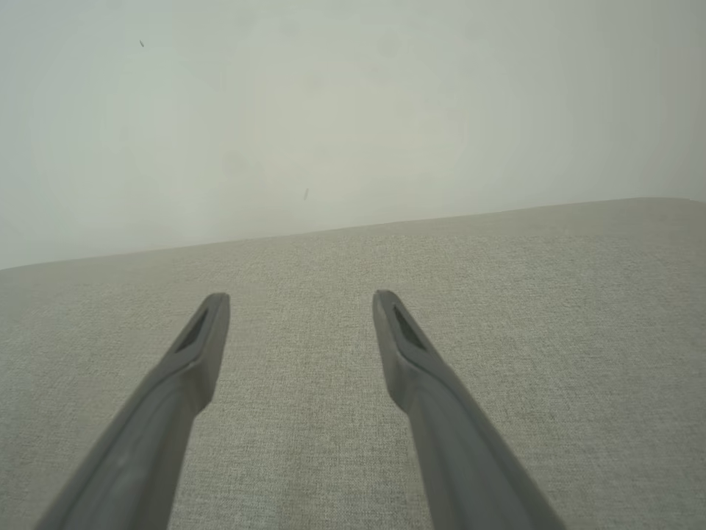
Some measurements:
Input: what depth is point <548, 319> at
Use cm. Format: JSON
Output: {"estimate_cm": 25.6}
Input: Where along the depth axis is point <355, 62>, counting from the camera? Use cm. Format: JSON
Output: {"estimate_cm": 50.3}
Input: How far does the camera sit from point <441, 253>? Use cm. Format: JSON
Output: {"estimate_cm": 35.0}
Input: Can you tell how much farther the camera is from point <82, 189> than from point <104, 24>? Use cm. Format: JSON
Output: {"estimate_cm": 11.0}
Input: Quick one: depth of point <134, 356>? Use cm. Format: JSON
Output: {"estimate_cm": 25.9}
